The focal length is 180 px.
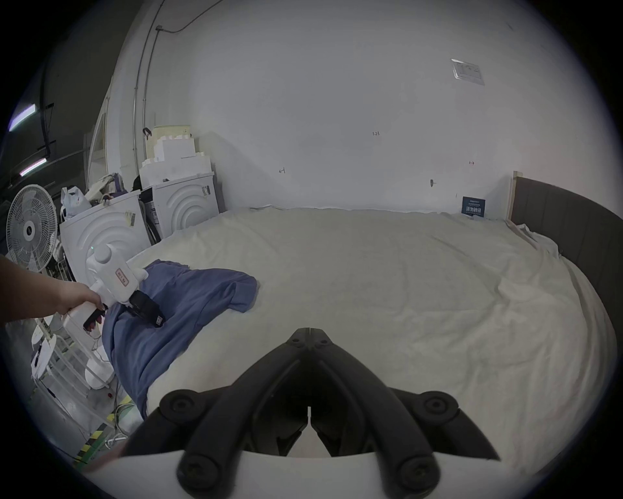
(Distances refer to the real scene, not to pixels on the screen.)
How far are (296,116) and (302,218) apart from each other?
73.9 centimetres

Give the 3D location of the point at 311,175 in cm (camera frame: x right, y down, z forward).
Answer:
(-0.1, -48.4, 114.9)

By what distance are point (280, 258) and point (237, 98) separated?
141.8 cm

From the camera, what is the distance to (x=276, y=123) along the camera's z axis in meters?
1.069

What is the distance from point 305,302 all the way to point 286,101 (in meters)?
1.275

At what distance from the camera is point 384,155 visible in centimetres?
94.2

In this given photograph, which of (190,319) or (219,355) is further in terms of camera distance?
(190,319)

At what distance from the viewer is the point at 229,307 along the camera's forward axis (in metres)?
0.350

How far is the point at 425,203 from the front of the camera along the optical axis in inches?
37.80

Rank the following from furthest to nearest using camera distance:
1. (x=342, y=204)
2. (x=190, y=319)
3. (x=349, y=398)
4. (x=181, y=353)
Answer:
(x=342, y=204), (x=190, y=319), (x=181, y=353), (x=349, y=398)

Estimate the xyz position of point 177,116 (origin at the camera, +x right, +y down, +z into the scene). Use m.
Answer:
(-1.443, -1.426, 1.277)

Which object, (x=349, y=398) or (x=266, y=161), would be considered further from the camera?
(x=266, y=161)

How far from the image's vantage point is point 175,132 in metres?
1.000

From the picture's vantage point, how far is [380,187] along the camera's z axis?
1029 mm

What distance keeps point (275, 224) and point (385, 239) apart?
49.0 centimetres

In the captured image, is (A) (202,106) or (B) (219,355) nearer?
(B) (219,355)

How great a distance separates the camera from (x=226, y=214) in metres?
1.140

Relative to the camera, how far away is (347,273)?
438 mm

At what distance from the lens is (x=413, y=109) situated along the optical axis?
29.73 inches

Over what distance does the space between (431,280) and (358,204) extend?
2.720 ft

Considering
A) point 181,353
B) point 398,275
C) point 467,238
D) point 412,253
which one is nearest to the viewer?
point 181,353

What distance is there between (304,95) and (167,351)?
139.1cm

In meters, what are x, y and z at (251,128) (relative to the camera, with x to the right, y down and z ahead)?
(-0.448, -0.903, 1.137)
